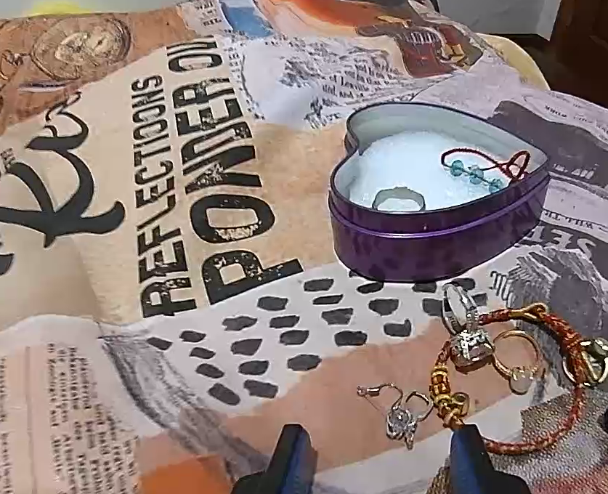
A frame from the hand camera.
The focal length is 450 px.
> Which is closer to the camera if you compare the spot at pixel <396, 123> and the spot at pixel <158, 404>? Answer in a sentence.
Comparing the spot at pixel <396, 123> with the spot at pixel <158, 404>, the nearer to the camera is the spot at pixel <158, 404>.
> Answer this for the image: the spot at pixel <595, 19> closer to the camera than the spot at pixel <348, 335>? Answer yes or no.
no
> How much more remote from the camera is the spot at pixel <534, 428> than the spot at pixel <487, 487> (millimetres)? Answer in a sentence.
The spot at pixel <534, 428> sits deeper in the scene than the spot at pixel <487, 487>, by 50 millimetres.
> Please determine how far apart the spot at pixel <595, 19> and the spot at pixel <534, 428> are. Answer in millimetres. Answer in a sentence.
Taking depth into account, the spot at pixel <595, 19> and the spot at pixel <534, 428> are 2139 millimetres apart.
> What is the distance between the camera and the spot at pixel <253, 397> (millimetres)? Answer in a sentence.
Measured from the camera, the spot at pixel <253, 397> is 142 millimetres away.
